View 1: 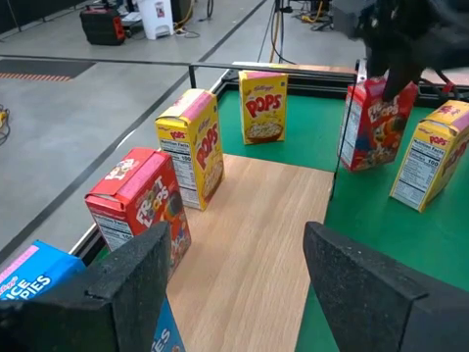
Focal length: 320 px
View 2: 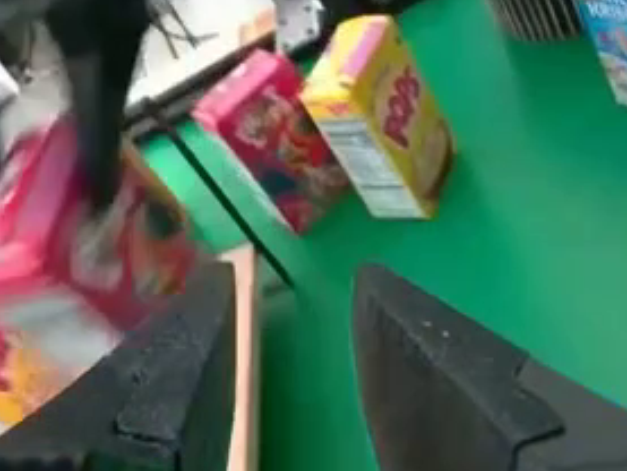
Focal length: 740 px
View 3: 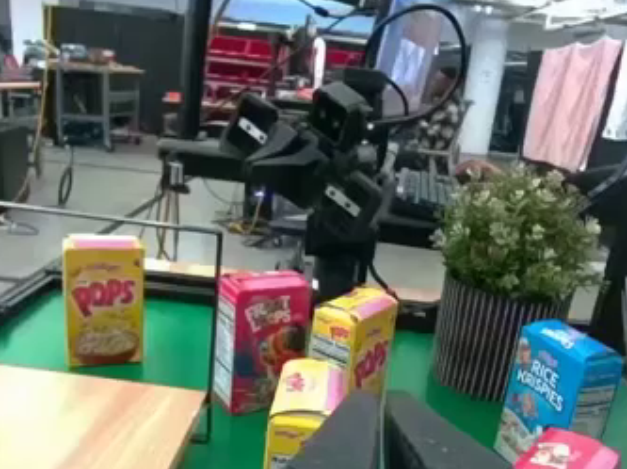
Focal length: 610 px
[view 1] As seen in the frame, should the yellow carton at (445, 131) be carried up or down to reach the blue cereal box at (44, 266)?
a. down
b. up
a
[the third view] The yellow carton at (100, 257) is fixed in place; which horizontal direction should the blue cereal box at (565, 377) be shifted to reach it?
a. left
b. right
a
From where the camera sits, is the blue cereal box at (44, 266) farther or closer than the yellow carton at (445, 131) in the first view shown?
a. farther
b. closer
b
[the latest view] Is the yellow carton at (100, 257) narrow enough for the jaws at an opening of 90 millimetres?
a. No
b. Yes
b
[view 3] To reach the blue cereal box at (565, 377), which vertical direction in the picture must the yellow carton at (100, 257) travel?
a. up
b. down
b
